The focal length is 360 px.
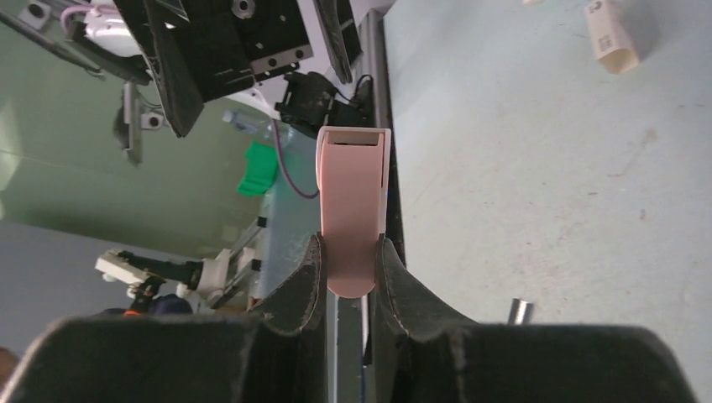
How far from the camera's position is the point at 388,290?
0.09 meters

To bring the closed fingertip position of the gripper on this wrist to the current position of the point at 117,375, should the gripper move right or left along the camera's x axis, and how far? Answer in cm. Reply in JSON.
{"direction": "left", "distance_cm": 1.9}

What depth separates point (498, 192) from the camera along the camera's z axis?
1.144 ft

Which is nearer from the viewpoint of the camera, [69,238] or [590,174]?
[590,174]

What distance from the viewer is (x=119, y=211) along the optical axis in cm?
184.6

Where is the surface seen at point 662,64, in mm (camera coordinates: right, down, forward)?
(216, -98, 255)

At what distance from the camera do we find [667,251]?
0.734 feet

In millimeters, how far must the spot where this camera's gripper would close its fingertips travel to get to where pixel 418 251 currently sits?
287

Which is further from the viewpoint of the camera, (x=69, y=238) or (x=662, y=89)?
(x=69, y=238)

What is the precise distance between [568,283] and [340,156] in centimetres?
22.8

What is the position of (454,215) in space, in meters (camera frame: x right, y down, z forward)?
(0.103, 0.015, 0.390)

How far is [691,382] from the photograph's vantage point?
199mm

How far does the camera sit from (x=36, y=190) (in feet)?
5.56

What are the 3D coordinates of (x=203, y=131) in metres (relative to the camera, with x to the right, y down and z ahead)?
(-0.715, -0.324, 1.659)

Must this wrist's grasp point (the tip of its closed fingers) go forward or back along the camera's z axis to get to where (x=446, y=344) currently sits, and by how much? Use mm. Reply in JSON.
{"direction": "back", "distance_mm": 112}

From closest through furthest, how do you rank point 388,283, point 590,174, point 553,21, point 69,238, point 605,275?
point 388,283
point 605,275
point 590,174
point 553,21
point 69,238

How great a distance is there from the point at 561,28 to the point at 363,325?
39.5 centimetres

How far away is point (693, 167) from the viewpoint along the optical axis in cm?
22.4

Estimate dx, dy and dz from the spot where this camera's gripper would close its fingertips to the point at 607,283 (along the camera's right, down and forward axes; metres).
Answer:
(0.173, 0.039, 0.098)

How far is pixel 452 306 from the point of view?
14.09 inches

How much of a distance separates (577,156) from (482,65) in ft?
0.58

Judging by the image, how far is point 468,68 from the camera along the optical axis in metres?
0.44

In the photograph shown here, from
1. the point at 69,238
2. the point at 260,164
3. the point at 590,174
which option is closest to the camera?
the point at 590,174

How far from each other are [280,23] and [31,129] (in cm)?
187.6

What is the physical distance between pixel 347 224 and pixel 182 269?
111.4cm

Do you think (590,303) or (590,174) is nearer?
(590,303)

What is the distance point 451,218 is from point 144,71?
1.521ft
